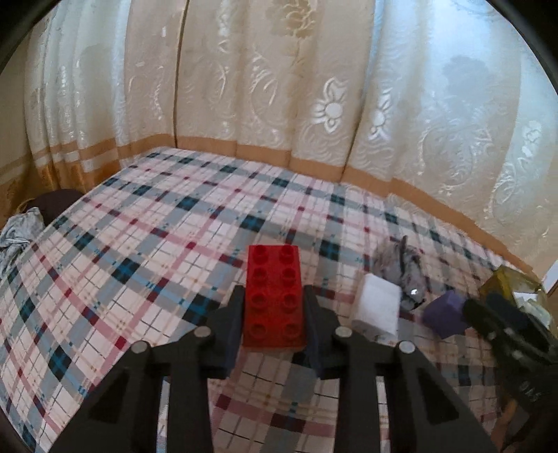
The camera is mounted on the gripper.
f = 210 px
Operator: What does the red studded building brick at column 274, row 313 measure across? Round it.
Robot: 0.03 m
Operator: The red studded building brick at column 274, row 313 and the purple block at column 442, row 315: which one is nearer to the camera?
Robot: The red studded building brick
